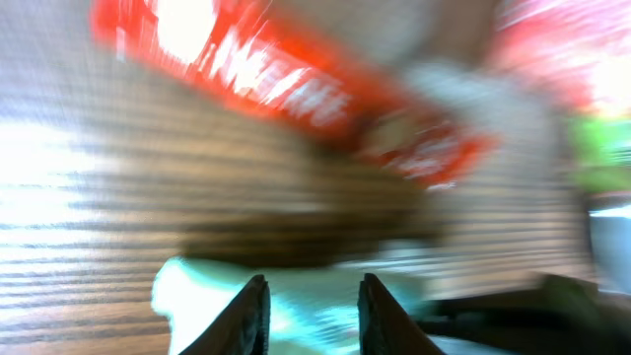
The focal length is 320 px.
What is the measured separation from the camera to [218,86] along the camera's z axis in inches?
4.23

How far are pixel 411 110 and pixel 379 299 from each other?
0.092 meters

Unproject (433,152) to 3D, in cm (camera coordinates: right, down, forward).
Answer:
(5.4, -1.2, 14.8)

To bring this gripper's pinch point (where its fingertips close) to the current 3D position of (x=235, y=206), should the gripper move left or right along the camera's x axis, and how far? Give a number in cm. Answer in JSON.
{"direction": "left", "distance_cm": 3.3}

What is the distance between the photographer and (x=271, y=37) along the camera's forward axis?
0.102 metres

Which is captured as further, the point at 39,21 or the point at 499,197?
the point at 499,197

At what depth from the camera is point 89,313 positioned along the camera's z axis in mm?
135

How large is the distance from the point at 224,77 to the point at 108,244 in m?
0.080

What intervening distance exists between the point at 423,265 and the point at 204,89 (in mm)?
167

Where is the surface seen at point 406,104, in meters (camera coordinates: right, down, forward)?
(0.040, -0.033, 0.141)

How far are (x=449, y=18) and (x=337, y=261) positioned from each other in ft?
0.415

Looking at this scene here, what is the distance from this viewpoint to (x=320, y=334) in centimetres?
14.2

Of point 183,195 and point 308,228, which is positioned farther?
point 308,228

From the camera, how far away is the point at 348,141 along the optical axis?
13.2 centimetres

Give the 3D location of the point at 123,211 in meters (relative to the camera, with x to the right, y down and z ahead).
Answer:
(-0.072, 0.012, 0.119)

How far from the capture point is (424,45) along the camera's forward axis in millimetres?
130

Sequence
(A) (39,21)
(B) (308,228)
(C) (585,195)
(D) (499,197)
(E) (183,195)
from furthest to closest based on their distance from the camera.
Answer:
(C) (585,195), (D) (499,197), (B) (308,228), (E) (183,195), (A) (39,21)

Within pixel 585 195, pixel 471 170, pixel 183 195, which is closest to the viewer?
pixel 183 195

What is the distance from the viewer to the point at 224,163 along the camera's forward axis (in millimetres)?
124

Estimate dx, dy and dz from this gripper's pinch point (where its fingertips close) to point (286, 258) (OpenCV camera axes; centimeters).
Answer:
(-1.4, 0.6, 6.4)

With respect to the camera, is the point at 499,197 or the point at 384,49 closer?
the point at 384,49

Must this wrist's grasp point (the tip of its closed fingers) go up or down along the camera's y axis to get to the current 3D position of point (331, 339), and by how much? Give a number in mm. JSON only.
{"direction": "down", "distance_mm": 42}

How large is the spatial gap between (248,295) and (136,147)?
0.068 metres

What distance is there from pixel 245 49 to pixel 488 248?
0.208 meters

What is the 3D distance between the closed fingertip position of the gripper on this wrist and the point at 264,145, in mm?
59

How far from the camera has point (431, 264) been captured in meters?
0.206

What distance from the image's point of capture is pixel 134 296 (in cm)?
13.9
